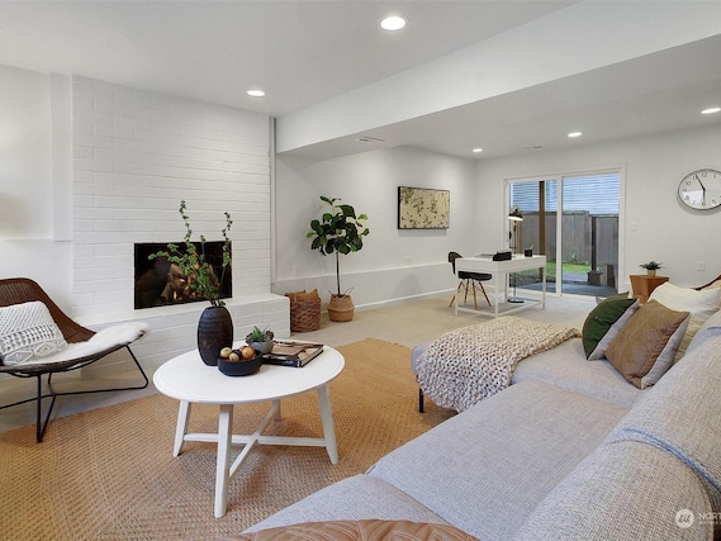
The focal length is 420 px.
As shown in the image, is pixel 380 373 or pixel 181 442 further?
pixel 380 373

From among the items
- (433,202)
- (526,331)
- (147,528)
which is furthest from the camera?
(433,202)

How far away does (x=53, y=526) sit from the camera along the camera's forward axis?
1685 millimetres

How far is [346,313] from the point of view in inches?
208

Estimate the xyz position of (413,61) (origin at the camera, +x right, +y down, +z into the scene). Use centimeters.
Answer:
(40, -157, 315)

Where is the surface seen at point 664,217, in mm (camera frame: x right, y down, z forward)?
(4100, -718, 5629)

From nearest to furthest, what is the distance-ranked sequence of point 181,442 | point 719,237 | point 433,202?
1. point 181,442
2. point 719,237
3. point 433,202

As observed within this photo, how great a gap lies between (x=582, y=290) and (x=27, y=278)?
7011mm

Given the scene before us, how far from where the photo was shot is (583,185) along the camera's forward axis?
6493 millimetres

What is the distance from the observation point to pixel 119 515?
1.75 meters

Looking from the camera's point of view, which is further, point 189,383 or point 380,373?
point 380,373

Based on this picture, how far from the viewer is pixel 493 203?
24.9 ft

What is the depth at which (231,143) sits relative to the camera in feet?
14.4

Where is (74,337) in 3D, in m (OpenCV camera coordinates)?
(-2.12, 0.50, 3.13)

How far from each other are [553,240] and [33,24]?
6840mm

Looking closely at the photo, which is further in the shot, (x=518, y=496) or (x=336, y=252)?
(x=336, y=252)

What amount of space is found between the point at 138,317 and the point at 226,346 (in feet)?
6.26

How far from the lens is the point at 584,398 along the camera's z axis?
184 centimetres

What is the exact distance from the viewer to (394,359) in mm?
3769

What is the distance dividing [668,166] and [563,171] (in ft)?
4.56

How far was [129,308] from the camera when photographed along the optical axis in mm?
3858

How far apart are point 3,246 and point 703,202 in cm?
743

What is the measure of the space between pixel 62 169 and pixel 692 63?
448 centimetres
